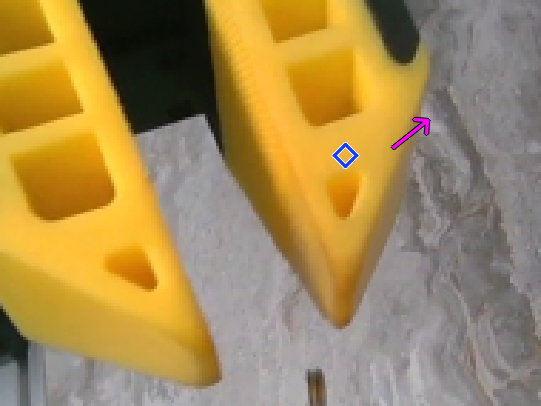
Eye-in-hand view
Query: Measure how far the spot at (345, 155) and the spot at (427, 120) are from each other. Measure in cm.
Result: 41.7cm
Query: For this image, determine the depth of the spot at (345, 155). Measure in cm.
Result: 9.3cm
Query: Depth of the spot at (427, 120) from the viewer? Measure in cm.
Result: 49.3cm
